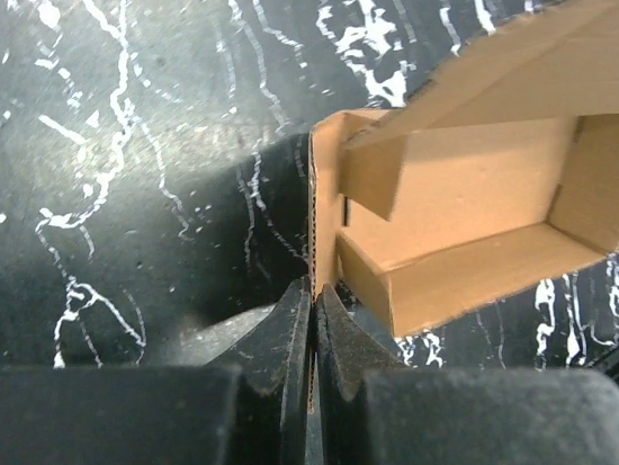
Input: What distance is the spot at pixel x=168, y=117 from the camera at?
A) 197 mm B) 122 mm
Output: A
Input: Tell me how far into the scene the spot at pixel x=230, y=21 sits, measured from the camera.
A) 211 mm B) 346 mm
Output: A
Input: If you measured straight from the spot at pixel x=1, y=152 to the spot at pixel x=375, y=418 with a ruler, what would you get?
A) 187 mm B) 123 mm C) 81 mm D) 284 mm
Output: A
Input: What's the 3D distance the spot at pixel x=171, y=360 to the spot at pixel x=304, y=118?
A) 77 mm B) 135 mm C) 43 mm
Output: B
